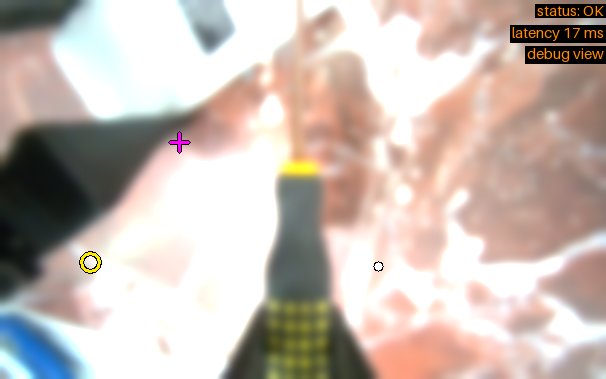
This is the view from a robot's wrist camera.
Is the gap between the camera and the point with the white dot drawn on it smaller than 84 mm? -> no
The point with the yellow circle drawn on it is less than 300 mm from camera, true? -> yes
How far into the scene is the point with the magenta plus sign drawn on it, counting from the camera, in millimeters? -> around 123 mm
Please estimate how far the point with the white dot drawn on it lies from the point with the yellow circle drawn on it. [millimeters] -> around 210 mm
